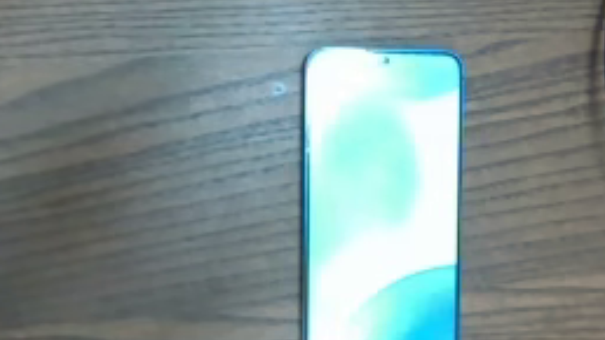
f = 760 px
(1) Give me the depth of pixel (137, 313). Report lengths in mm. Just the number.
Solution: 349
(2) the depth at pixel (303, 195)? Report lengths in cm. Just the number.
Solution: 35.6
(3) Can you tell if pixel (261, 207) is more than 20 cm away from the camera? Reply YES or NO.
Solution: YES
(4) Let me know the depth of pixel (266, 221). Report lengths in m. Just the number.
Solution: 0.359
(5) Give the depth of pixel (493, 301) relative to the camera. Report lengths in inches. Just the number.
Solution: 14.9
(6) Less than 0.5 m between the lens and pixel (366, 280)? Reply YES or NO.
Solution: YES
